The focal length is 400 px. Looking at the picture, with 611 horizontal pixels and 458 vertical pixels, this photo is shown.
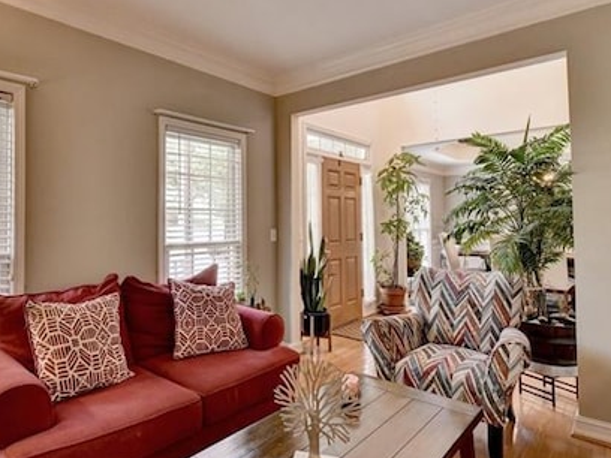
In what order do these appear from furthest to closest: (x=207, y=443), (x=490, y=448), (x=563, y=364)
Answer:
1. (x=563, y=364)
2. (x=490, y=448)
3. (x=207, y=443)

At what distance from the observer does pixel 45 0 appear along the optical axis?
211 centimetres

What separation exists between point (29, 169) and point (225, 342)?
1.52 meters

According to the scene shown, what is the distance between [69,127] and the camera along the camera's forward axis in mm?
2273

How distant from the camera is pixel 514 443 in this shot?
248 centimetres

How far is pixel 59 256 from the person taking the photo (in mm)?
2231

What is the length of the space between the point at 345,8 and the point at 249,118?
132 cm

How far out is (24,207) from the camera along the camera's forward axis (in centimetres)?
206

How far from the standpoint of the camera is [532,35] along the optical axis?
2.71 meters

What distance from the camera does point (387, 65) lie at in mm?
3241

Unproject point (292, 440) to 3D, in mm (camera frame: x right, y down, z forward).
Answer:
(-59, 767, 1482)

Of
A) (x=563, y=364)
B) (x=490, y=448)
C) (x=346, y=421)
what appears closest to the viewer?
(x=346, y=421)

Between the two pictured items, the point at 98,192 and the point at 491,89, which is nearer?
the point at 98,192

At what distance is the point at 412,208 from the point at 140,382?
492cm

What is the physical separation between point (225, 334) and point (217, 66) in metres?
2.17

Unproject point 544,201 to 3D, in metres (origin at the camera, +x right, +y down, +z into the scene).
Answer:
(1.60, -0.20, 3.01)

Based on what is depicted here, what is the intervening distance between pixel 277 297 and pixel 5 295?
92.8 inches

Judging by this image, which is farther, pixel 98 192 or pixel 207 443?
pixel 98 192

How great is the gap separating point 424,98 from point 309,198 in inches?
85.1

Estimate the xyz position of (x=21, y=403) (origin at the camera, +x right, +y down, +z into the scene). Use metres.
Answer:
(-1.04, 0.64, 1.35)

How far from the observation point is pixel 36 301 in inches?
73.0

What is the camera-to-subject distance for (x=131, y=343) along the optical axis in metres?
2.19

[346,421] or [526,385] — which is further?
[526,385]
